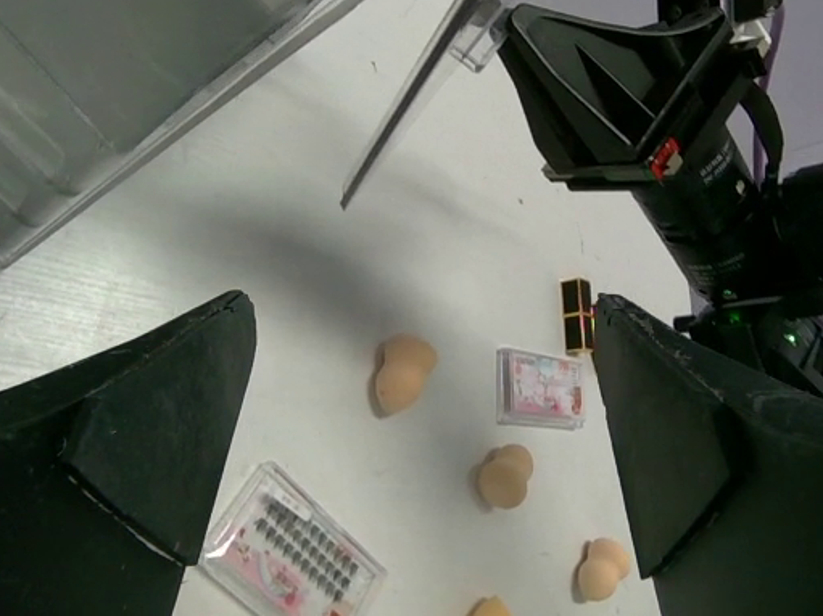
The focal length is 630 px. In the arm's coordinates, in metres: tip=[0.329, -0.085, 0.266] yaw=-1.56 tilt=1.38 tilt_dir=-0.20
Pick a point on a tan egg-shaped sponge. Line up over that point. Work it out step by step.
Tan egg-shaped sponge: at (504, 475)
Going straight down, the gripper lands at: (57, 407)
Error right in the image ≈ 0.316 m
Error up in the image ≈ -0.020 m
Image right, in the arm's axes = (cos(yaw), sin(yaw)) = (cos(-1.56), sin(-1.56)) = (0.011, -1.000)
Image up, in the arm's axes = (-sin(yaw), cos(yaw)) = (1.000, 0.011)
Move = error right × image right + error up × image up = 0.316 × (0.011, -1.000) + (-0.020) × (1.000, 0.011) = (-0.017, -0.316) m
New position = tip + move = (0.329, -0.085) + (-0.017, -0.316) = (0.312, -0.401) m
Length of the move = √((-0.017)² + (-0.316)²) = 0.316 m
Lined up to begin with (within 0.02 m)? 0.316 ≥ 0.02, so no
